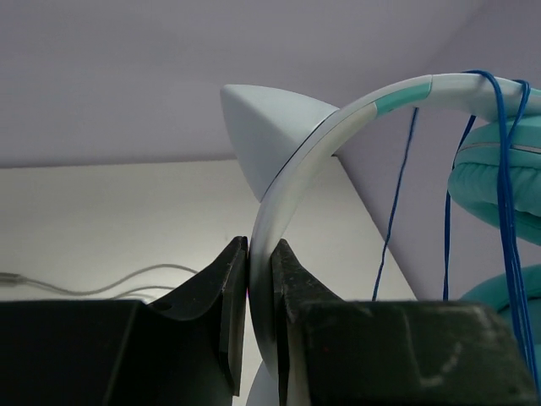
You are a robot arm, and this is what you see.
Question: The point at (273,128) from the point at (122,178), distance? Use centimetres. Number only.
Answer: 57.5

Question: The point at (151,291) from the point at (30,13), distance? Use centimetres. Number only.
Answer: 40.4

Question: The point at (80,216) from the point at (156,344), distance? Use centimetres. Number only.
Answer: 59.4

